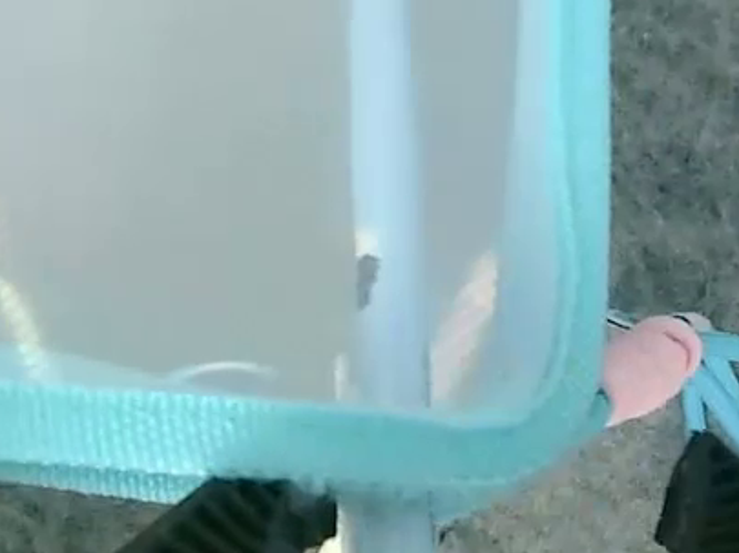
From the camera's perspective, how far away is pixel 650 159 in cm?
21.1

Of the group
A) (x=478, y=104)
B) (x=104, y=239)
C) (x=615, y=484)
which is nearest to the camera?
(x=478, y=104)

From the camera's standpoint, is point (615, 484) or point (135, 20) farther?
point (615, 484)

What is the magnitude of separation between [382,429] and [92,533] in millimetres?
169

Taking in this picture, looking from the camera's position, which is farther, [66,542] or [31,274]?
[66,542]

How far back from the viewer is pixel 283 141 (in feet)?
0.64

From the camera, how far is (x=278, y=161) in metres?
0.20

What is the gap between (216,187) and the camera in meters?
0.20

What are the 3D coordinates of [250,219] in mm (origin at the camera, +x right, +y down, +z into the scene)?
(-28, -13, 196)

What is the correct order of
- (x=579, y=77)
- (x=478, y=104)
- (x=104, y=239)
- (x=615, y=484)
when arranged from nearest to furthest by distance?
(x=579, y=77), (x=478, y=104), (x=104, y=239), (x=615, y=484)

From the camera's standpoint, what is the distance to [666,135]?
0.21 m

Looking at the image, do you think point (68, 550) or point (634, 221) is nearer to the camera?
point (634, 221)

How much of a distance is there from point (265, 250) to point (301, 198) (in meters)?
0.01

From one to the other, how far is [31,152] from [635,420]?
170mm

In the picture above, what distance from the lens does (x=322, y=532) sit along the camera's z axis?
114 mm

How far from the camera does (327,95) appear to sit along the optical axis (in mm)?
192

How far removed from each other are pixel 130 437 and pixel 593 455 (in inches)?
6.13

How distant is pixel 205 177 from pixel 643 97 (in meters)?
0.11

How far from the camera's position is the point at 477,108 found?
0.595 feet

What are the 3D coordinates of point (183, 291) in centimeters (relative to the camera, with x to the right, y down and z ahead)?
(-4.4, 0.4, 19.8)

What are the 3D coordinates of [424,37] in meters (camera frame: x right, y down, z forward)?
(0.012, -0.053, 0.183)

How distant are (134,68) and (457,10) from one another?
3.02 inches

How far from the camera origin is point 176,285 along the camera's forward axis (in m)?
0.20
